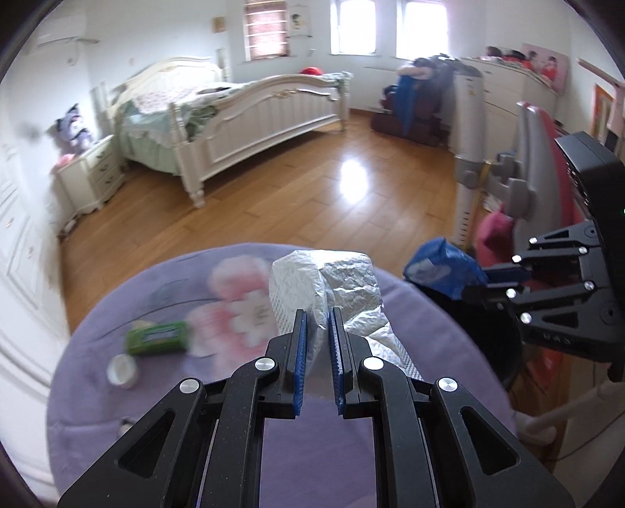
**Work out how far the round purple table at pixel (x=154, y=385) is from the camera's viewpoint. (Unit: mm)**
181

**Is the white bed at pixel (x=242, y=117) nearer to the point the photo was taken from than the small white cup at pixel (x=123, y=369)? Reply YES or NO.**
NO

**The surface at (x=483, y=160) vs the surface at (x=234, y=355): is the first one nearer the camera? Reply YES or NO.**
NO

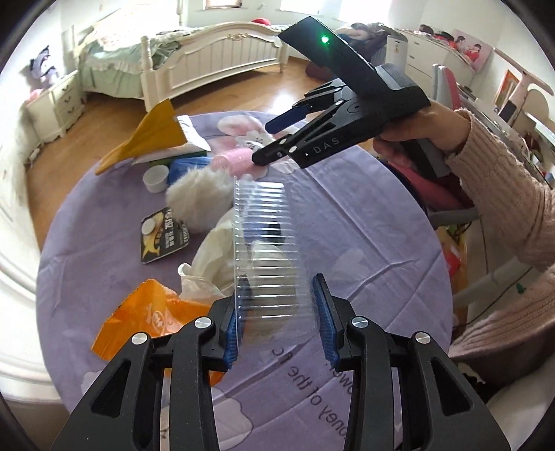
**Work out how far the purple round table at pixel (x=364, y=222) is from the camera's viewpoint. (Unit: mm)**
256

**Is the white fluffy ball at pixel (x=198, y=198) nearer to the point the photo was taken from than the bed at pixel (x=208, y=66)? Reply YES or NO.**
YES

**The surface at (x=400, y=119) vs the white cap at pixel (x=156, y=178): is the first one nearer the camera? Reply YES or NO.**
YES

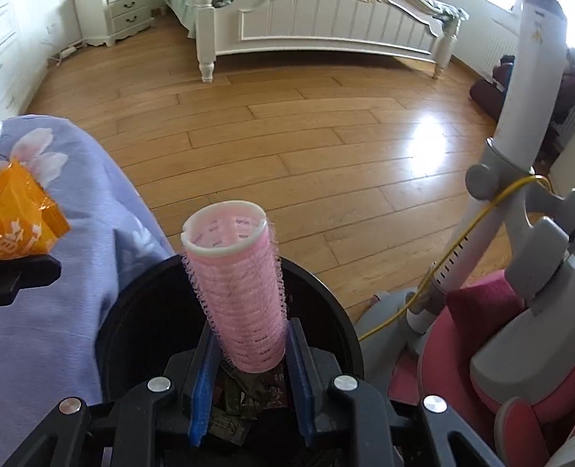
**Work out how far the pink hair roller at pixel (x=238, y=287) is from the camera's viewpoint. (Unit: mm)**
80

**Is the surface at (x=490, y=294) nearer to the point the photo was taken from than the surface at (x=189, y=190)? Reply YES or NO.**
YES

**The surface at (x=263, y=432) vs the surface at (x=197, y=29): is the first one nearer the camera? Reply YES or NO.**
YES

